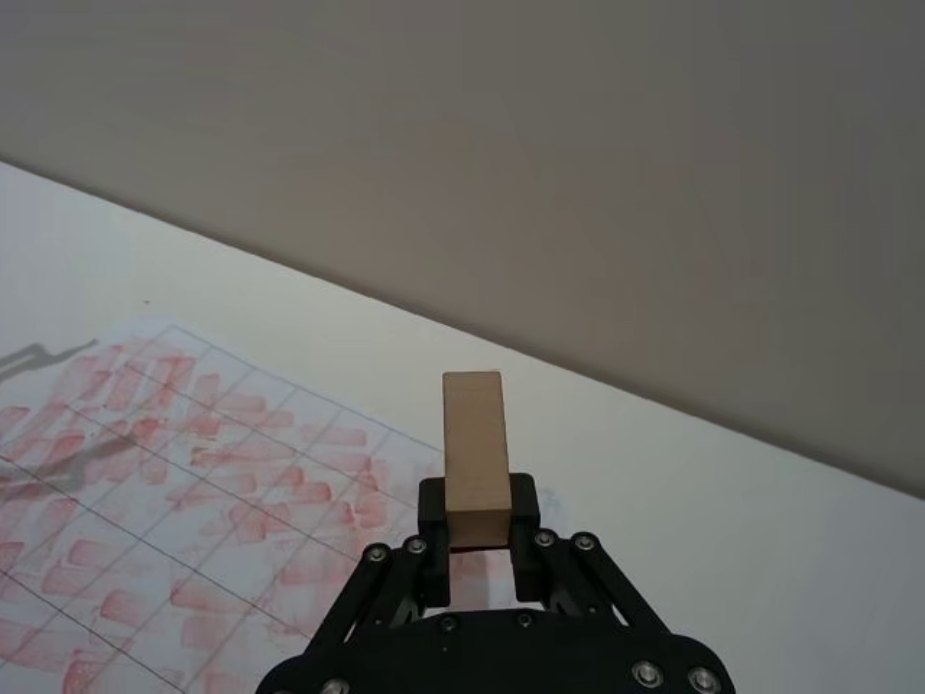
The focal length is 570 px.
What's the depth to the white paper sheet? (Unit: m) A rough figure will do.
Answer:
0.28 m
